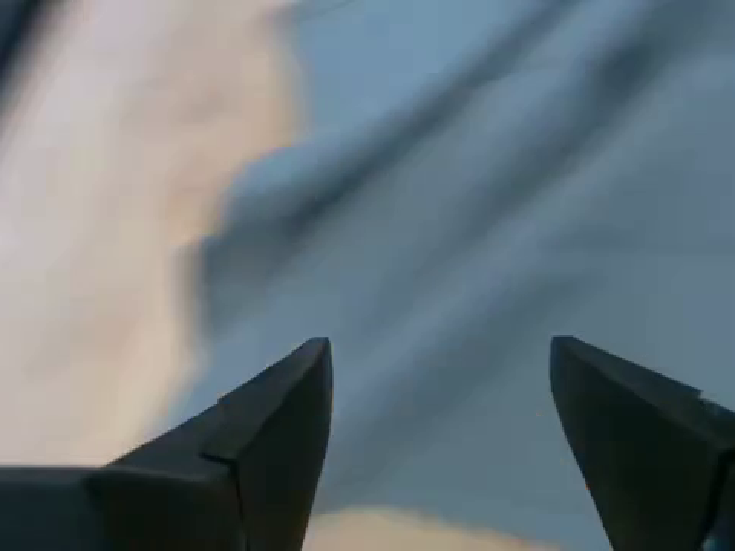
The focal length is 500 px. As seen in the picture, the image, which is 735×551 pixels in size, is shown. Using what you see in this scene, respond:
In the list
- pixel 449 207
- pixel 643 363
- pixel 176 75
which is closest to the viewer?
pixel 643 363

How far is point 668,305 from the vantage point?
0.190m

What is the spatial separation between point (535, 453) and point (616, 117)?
15.2 centimetres

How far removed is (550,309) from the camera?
0.203m

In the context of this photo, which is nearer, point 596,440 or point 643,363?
point 596,440

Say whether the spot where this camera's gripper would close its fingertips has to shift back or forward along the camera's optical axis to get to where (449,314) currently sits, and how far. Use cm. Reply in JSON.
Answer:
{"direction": "forward", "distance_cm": 10.6}

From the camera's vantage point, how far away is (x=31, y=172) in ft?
1.052

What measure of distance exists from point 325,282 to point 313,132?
85 millimetres

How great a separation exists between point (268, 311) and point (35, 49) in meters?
0.280

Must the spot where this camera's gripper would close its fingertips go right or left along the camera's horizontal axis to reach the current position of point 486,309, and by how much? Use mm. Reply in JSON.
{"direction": "right", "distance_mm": 35}

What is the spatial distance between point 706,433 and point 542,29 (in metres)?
0.238

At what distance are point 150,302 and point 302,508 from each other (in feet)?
0.675

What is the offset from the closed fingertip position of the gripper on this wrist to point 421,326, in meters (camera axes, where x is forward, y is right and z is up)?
(0.108, 0.008, -0.002)

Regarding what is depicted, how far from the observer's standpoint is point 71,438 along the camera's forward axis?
0.253 meters

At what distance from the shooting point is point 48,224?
0.994 feet

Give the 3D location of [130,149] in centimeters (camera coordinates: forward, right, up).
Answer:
(30.2, -14.0, 7.5)

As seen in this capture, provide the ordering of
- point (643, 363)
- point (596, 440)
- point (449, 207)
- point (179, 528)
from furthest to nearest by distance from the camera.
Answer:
1. point (449, 207)
2. point (643, 363)
3. point (596, 440)
4. point (179, 528)

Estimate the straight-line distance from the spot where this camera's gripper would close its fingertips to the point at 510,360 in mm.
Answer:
103

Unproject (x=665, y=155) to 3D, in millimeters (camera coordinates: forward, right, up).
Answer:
(207, 129, 52)

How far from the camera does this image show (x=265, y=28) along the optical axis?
0.301 meters

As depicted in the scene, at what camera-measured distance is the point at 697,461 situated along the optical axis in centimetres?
6.0

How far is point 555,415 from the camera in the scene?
19.0cm

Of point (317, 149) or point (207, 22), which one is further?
point (207, 22)

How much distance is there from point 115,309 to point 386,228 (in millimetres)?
152

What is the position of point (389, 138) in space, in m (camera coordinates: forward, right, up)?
(0.251, 0.011, 0.069)

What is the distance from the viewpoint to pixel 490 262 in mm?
217

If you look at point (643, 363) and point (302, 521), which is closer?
point (302, 521)
